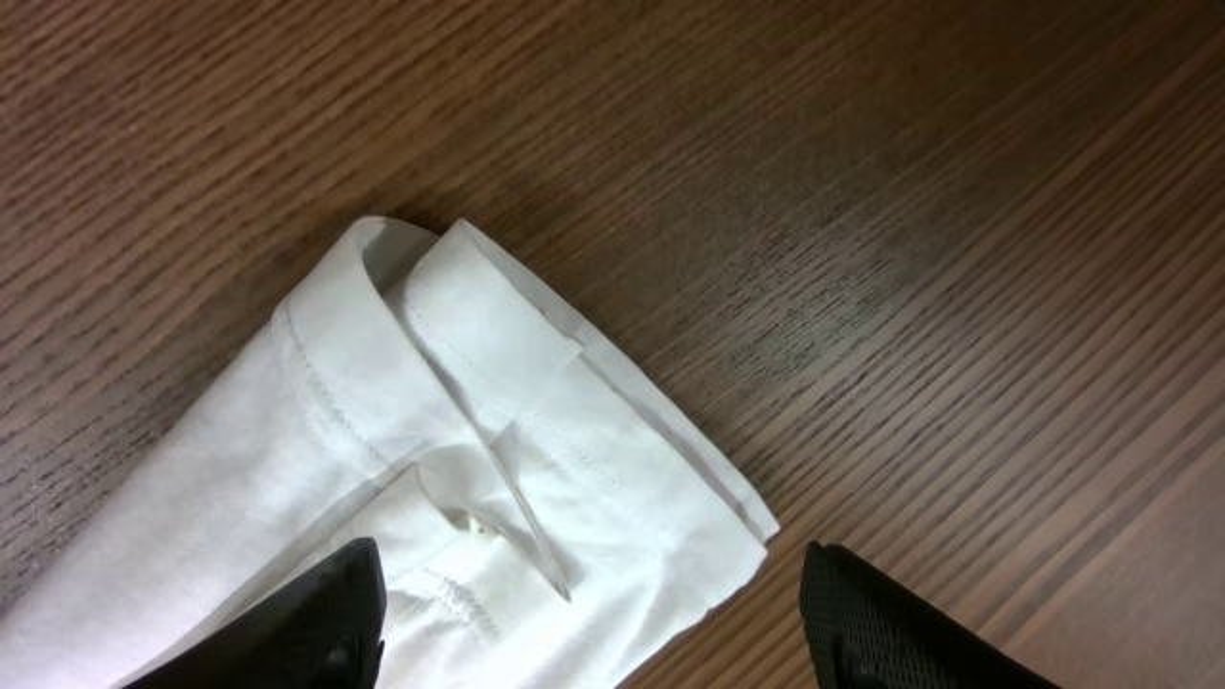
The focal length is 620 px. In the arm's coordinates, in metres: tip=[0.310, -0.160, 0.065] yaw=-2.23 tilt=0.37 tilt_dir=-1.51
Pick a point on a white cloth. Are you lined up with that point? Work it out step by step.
White cloth: pixel (431, 420)
Going straight down, the gripper lands at: (529, 425)
Offset right in the picture ≈ -0.024 m
Offset up in the picture ≈ 0.005 m
Picture right, in the arm's axes = (cos(yaw), sin(yaw)) = (cos(-2.23), sin(-2.23)) = (-0.612, -0.790)
Picture up, in the arm's axes = (-sin(yaw), cos(yaw)) = (0.790, -0.612)
Move = offset right × picture right + offset up × picture up = -0.024 × (-0.612, -0.790) + 0.005 × (0.790, -0.612) = (0.019, 0.016) m
Target = tip + move = (0.310, -0.160) + (0.019, 0.016) = (0.329, -0.144) m
Length of the move = √(0.019² + 0.016²) = 0.025 m
Lined up (within 0.02 m)? 0.025 ≥ 0.02, so no
